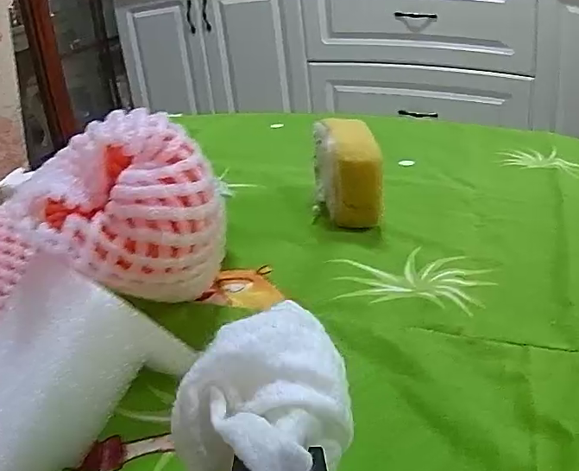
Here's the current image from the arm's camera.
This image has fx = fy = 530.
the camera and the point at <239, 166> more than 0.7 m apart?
no
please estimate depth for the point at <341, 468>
approximately 16.2 cm
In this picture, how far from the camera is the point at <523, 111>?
approximately 152.9 cm
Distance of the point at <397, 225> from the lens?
approximately 30.1 cm
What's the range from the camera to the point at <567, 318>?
approximately 21.6 cm
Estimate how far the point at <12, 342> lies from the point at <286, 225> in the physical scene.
approximately 17.7 cm
